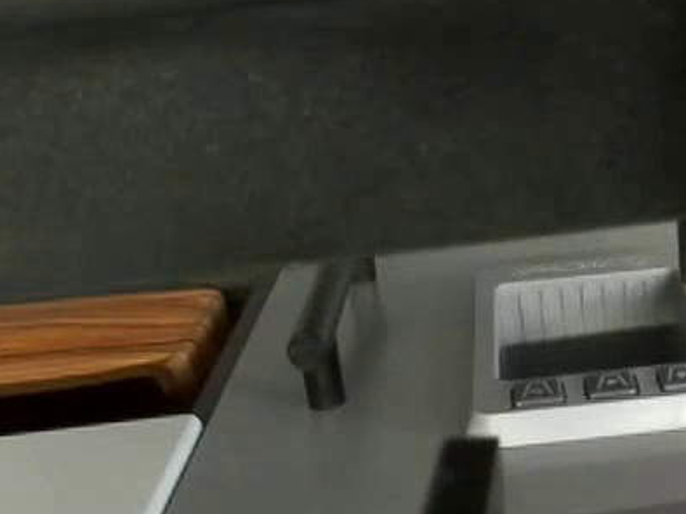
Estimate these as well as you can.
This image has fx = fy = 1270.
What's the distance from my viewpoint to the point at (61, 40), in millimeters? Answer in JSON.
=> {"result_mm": 245}
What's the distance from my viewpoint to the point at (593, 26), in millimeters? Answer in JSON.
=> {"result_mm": 231}
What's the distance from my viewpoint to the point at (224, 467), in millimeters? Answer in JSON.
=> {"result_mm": 496}
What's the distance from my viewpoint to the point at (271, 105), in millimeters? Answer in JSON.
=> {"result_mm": 244}
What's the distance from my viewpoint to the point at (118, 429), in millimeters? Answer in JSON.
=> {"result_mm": 538}
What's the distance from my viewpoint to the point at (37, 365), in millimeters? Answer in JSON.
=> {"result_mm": 647}
